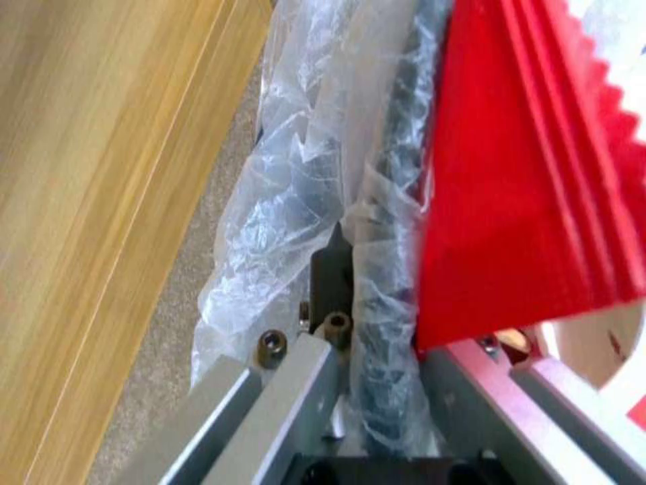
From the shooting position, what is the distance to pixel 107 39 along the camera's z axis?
0.34 m

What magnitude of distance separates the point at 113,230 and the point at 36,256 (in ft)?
0.27

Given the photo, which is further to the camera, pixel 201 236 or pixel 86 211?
pixel 201 236

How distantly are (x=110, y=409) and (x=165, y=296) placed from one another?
120 millimetres

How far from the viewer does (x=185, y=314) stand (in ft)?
1.34

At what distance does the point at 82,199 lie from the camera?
1.071 ft

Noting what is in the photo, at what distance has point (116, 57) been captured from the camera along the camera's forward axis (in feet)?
1.10

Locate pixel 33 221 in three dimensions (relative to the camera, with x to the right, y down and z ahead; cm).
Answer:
(-29.3, -1.7, 33.0)

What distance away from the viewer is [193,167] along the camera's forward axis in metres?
0.38

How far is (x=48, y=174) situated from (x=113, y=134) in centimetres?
7.6

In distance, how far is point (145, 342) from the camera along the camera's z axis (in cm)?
40.9

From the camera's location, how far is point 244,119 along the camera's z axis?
1.370 ft

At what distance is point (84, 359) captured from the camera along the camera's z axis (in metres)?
0.33

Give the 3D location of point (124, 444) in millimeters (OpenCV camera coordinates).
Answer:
(-243, 186, 401)

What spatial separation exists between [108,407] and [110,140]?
0.24 m

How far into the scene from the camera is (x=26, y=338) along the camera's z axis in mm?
319

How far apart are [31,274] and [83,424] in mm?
134

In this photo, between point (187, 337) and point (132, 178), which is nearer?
point (132, 178)

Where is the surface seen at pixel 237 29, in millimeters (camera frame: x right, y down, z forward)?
(-94, -180, 366)

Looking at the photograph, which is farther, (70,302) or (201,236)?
(201,236)

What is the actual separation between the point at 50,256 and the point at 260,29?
0.960 ft
